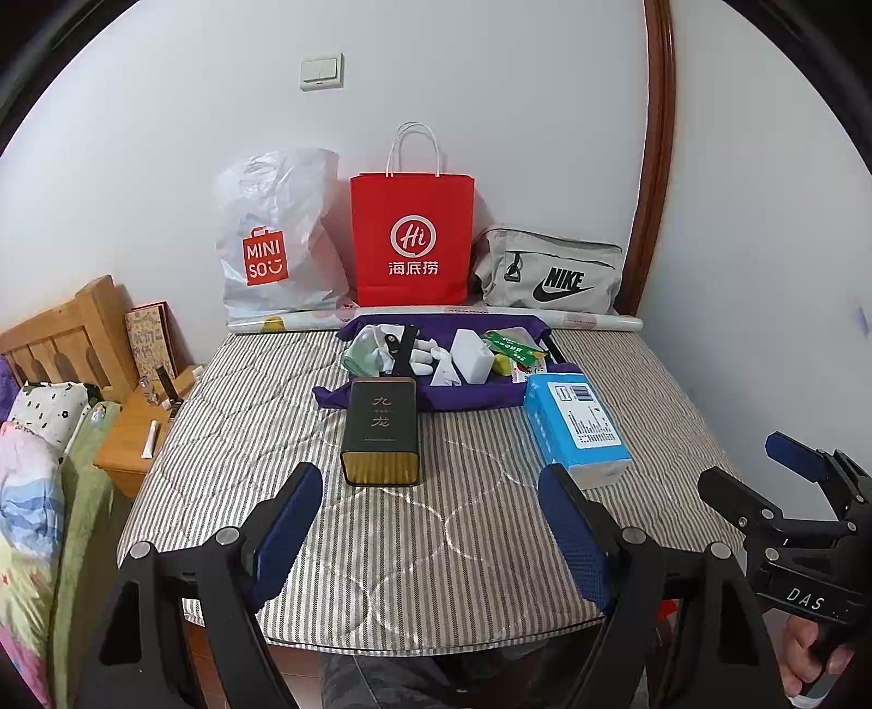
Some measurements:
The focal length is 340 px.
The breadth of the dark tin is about 3.1 inches.
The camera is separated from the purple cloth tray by 17.5 inches.
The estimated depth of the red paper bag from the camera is 23.4 inches.
